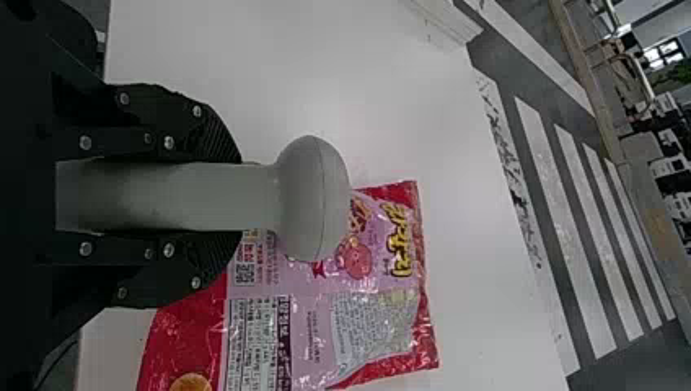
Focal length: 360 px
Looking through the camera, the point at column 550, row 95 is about 4.16 meters away.
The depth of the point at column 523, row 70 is 3.75 meters.
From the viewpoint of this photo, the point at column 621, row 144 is 5.44 meters away.
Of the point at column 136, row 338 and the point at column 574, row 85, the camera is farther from the point at column 574, row 85.
